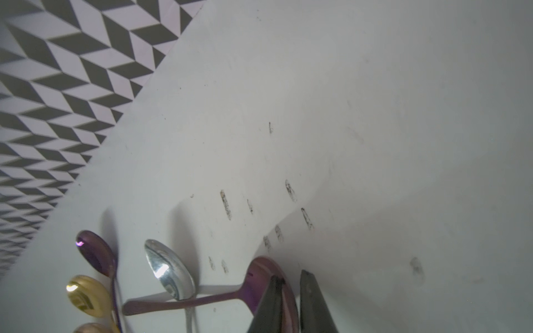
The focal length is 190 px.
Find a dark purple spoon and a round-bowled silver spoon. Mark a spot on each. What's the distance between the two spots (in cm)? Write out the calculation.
Dark purple spoon: pixel (95, 250), depth ≈ 19.5 cm
Round-bowled silver spoon: pixel (171, 272), depth ≈ 12.9 cm
Difference across the image ≈ 11.8 cm
Depth difference = 19.5 − 12.9 = 6.6 cm
Straight-line distance = √(difference across the image² + depth difference²) = √(11.8² + 6.6²) = 13.5 cm
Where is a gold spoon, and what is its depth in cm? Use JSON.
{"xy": [89, 297], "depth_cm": 18.7}
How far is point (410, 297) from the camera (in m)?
0.08
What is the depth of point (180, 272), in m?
0.13
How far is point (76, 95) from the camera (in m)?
0.22
